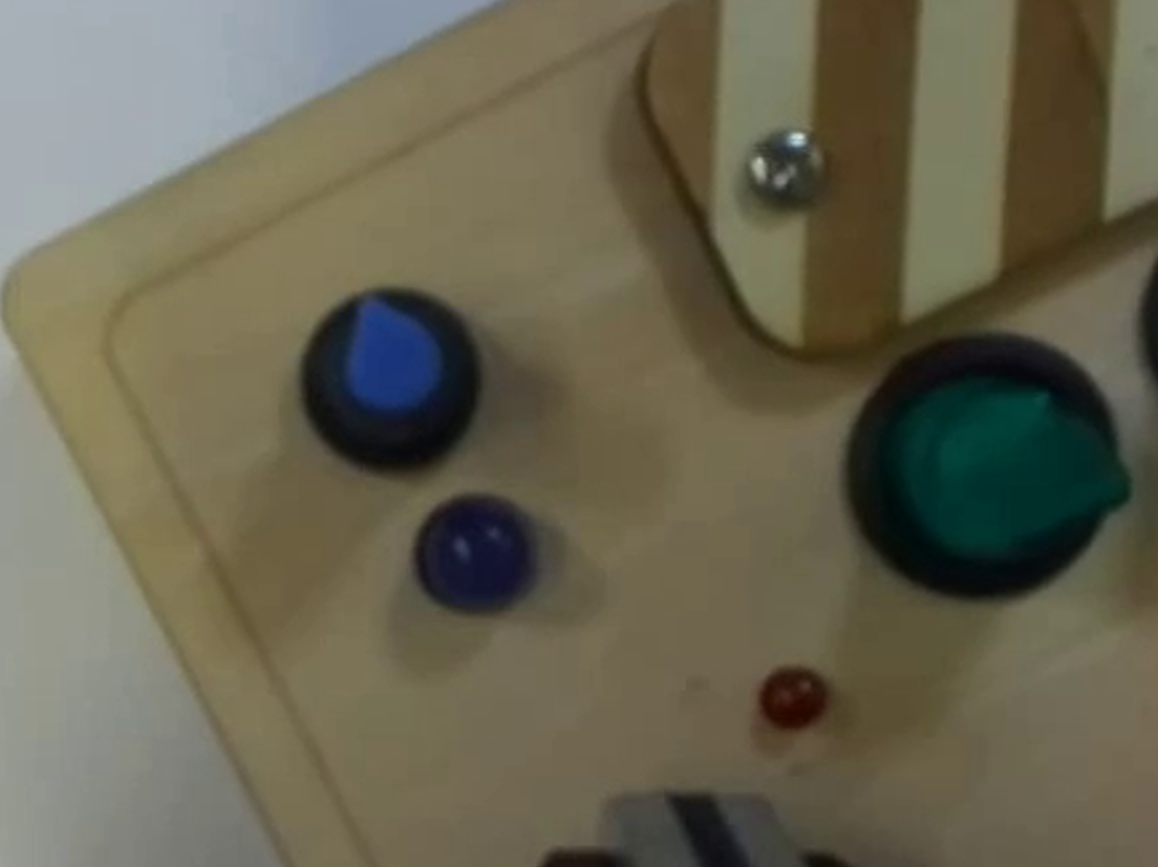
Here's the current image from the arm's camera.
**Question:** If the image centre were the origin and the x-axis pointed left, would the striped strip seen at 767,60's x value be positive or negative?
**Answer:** Negative

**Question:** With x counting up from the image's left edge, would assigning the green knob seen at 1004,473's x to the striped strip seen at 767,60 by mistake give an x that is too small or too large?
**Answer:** Too large

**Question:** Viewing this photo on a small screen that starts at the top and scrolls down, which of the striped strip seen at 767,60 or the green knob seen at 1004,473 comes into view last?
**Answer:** The green knob

